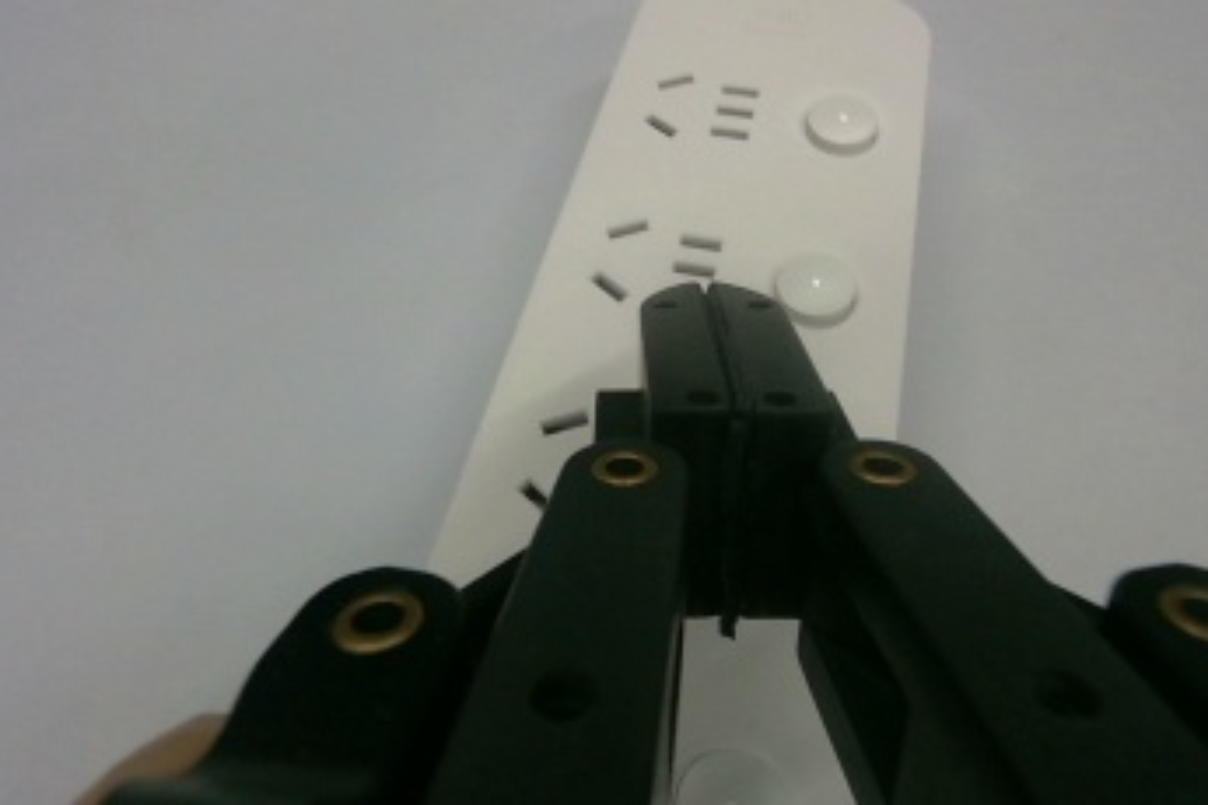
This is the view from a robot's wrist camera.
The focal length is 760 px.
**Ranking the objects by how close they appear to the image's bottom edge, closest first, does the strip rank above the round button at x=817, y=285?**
no

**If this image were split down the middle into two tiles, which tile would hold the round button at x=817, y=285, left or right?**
right

